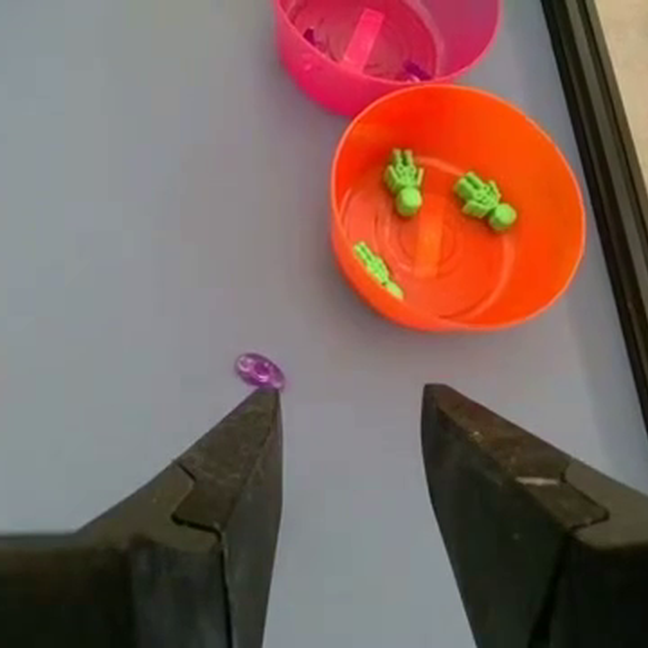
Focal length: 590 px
line length the pink bowl seen at [364, 47] to the orange bowl seen at [481, 278]: 0.143 m
the orange bowl seen at [481, 278] aperture needed: 0.115 m
the purple trinket seen at [256, 369]/the pink bowl seen at [364, 47] farther from lens: the pink bowl
